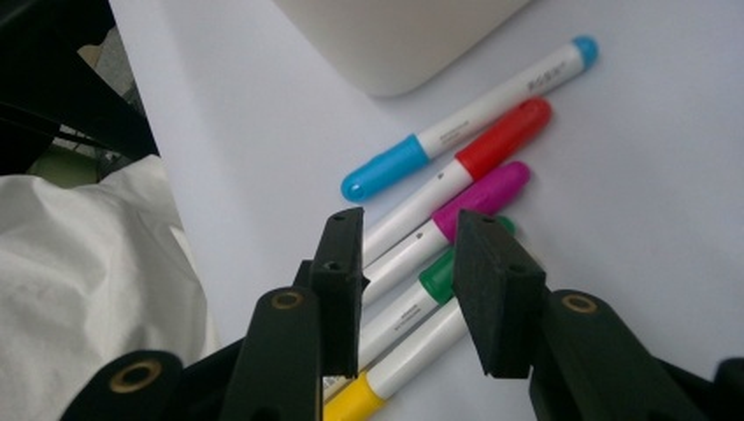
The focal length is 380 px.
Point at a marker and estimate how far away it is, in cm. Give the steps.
Pixel: (553, 71)
Edges: (344, 193), (595, 45)
Size in pixels = √((595 − 344)² + (193 − 45)²) = 291 px
True size ≈ 13.5 cm
Depth = focal length × true size ÷ size in pixels = 380 × 13.5 ÷ 291 = 17.6 cm
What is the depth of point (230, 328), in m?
0.22
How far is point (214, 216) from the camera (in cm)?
24.4
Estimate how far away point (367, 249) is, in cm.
18.8
